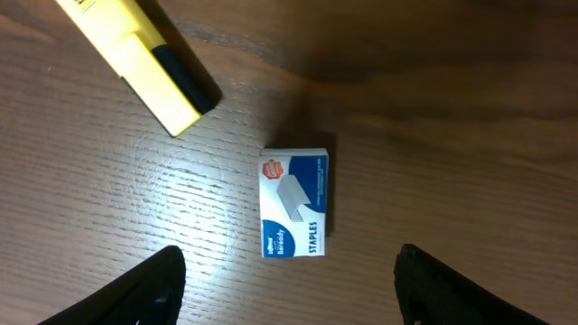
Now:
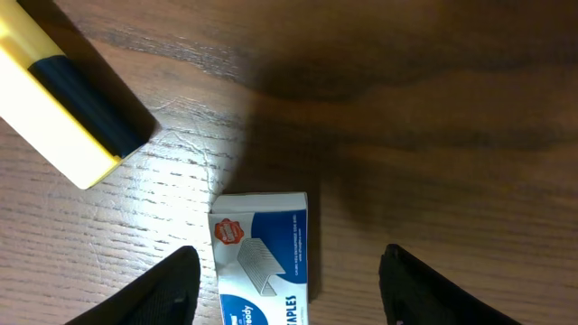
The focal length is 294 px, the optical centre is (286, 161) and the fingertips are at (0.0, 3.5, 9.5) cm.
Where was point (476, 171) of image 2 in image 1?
[446, 136]
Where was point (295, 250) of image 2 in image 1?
[318, 185]
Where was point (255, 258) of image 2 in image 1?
[290, 190]
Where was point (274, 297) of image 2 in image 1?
[301, 222]
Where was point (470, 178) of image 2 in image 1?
[442, 141]
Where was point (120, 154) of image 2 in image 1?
[201, 111]
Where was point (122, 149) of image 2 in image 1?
[202, 108]
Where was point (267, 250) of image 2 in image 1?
[299, 184]
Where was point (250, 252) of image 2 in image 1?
[286, 185]
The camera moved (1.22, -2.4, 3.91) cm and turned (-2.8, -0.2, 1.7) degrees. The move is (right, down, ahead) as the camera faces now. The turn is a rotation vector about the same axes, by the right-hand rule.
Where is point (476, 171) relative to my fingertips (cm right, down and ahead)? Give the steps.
Same point in image 1: (446, 136)
Lens distortion: small
Without the rotation = (446, 136) rotated by (2.8, 0.2, -1.7) degrees = (447, 117)
Disparity in y = 117 - 171 = -54 px
Pixels from centre = 117 - 161 = -44 px
Depth = (focal length × move down - pixels from centre × move ahead) / disparity = (294 × (-2.4) - (-44) × 3.91) / (-54) = (-705.6 - (-172.04)) / (-54) = -533.56 / (-54) = 9.9 cm
Right of the camera = (x - centre x) × depth / focal length = (476 - 286) × 9.9 / 294 = 6.4 cm
Down from the camera = (y - centre y) × depth / focal length = (171 - 161) × 9.9 / 294 = 0.3 cm
From the fingertips = (right, down, depth) - fingertips = (6.4, 0.3, 9.9) - (0.0, 3.5, 9.5) = (6.4, -3.2, 0.4) cm
Between the fingers? no
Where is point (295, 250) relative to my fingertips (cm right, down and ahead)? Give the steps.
Same point in image 1: (318, 185)
Lens distortion: small
Without the rotation = (318, 185) rotated by (2.8, 0.2, -1.7) degrees = (319, 170)
Disparity in y = 170 - 250 = -80 px
Pixels from centre = 170 - 161 = 9 px
Depth = (focal length × move down - pixels from centre × move ahead) / disparity = (294 × (-2.4) - 9 × 3.91) / (-80) = (-705.6 - 35.19) / (-80) = -740.79 / (-80) = 9.3 cm
Right of the camera = (x - centre x) × depth / focal length = (295 - 286) × 9.3 / 294 = 0.3 cm
Down from the camera = (y - centre y) × depth / focal length = (250 - 161) × 9.3 / 294 = 2.8 cm
From the fingertips = (right, down, depth) - fingertips = (0.3, 2.8, 9.3) - (0.0, 3.5, 9.5) = (0.3, -0.7, -0.2) cm
Between the fingers? yes
